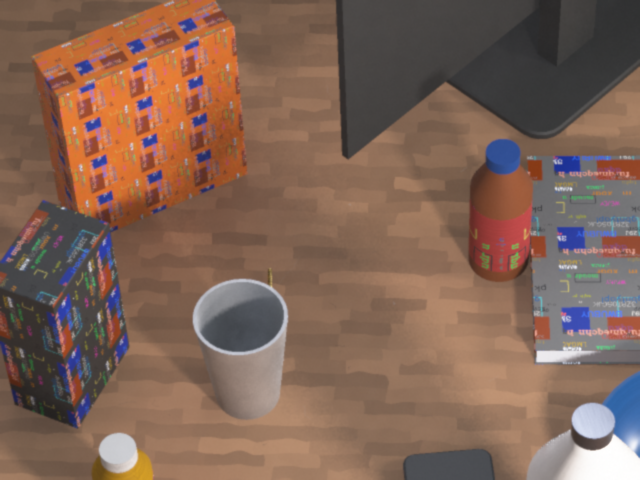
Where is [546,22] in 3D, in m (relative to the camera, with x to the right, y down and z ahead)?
(0.217, -0.209, 2.216)

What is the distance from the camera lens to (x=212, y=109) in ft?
6.88

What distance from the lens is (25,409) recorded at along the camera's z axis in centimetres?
202.7

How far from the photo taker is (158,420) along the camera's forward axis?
2.02 m

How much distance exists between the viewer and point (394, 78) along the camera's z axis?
2.08 metres

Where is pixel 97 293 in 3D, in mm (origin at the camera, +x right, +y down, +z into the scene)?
(-188, 45, 1954)

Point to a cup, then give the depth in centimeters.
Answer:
(243, 329), 200.7 centimeters

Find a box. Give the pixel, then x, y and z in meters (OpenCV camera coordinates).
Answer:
[143, 111], at (-0.157, -0.114, 2.052)

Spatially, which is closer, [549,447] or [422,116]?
[549,447]

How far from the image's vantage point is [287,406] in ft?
6.62

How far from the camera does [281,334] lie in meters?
1.93

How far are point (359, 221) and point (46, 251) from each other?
355 mm

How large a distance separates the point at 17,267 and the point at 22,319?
0.04 meters

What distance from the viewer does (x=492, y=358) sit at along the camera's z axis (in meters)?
2.04

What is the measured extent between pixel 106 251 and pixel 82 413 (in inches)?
6.24

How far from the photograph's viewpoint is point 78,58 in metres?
2.01

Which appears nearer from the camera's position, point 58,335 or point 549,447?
point 549,447

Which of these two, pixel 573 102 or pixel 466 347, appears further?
pixel 573 102

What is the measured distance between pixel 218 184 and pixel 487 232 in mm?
281
